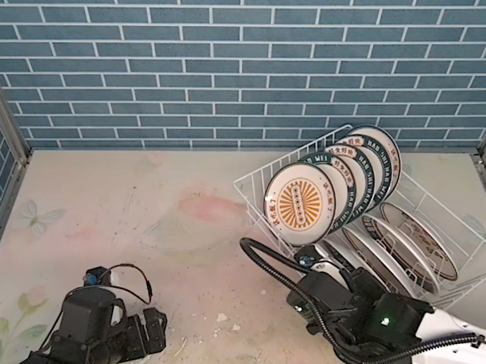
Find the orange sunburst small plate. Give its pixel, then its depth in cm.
(300, 201), 103.5 cm
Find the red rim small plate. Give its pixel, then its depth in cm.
(395, 168), 102.9 cm
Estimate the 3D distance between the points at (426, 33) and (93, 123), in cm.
79.3
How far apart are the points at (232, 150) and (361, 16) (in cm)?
45.3
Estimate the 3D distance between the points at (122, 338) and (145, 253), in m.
0.34
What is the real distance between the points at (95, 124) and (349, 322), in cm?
85.1
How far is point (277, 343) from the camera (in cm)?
90.8
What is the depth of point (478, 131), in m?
1.24
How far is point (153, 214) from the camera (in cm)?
110.4
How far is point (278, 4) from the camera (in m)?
0.97
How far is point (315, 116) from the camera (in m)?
1.19
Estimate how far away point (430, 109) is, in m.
1.18
